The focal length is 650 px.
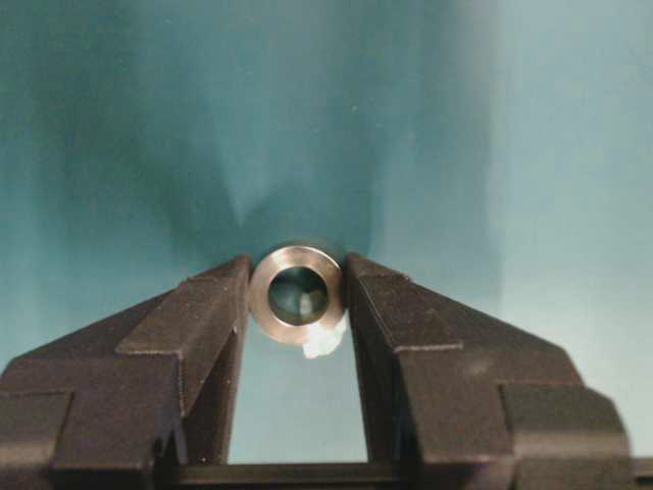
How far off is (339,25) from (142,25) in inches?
1.89

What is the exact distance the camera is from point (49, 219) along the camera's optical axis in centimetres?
16.7

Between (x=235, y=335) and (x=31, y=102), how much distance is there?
7.8 centimetres

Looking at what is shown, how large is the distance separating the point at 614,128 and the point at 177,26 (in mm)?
113

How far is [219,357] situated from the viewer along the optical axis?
138mm

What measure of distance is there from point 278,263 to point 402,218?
35 millimetres

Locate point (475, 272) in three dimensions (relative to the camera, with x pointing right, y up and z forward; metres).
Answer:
(0.043, -0.008, 0.172)

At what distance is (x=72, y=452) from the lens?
0.078 metres

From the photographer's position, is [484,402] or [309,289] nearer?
[484,402]

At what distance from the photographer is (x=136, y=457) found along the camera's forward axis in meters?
0.076

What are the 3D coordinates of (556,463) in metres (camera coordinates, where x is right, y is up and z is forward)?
(0.028, -0.025, 0.074)

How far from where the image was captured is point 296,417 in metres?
0.181

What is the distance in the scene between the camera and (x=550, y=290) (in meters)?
0.173

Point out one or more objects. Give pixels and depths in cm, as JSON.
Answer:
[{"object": "washer", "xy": [297, 292], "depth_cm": 16.9}]

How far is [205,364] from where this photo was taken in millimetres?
116

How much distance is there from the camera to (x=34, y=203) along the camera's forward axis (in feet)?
0.546

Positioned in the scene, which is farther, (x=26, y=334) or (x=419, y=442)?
(x=26, y=334)
